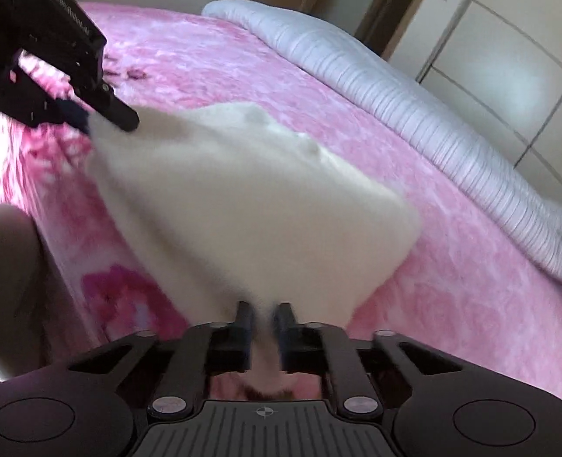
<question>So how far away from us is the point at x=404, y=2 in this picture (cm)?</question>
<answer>Maybe 198 cm.</answer>
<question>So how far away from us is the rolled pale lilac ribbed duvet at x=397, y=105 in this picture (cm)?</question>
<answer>Maybe 82 cm.</answer>
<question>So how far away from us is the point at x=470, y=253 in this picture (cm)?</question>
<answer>Maybe 47 cm.</answer>
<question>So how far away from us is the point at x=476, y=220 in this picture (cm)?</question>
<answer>Maybe 60 cm.</answer>
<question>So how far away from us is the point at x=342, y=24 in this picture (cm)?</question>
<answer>Maybe 229 cm.</answer>
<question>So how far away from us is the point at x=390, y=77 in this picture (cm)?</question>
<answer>Maybe 91 cm.</answer>
